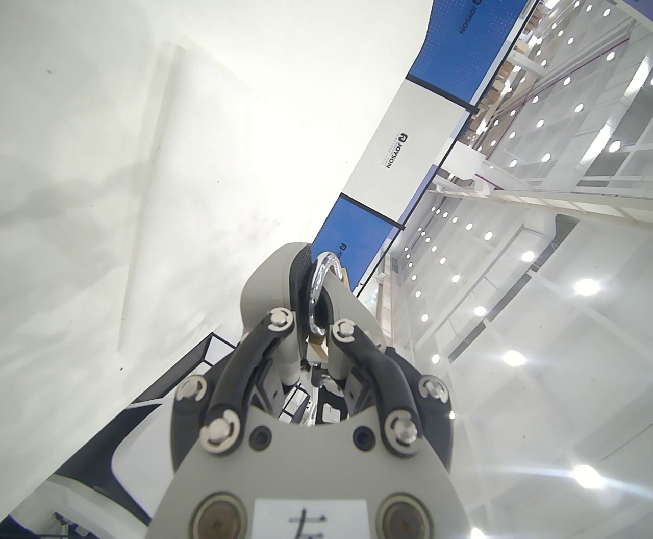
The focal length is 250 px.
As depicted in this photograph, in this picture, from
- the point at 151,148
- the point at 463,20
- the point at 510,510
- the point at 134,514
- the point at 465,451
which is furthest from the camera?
the point at 465,451

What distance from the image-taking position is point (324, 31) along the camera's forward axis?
0.567ft

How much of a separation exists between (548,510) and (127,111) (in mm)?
8834

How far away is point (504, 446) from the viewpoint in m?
6.12

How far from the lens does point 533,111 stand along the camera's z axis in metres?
7.92

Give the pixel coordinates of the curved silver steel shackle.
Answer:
[317,291]

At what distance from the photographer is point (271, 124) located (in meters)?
0.18

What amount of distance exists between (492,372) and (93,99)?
30.711 feet

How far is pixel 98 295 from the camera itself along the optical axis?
0.423 feet

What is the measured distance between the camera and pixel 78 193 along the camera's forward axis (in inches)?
3.56

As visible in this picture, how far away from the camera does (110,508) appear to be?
0.31 meters

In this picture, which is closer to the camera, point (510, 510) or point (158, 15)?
point (158, 15)

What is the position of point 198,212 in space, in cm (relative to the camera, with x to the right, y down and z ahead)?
(-8.2, -4.0, 16.7)

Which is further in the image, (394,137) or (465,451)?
(465,451)

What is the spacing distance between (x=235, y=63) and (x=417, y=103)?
320.3 centimetres

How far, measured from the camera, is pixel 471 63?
2.31m

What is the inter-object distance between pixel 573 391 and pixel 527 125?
8581 millimetres

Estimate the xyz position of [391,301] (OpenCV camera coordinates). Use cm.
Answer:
(349.4, 146.5, 1155.9)
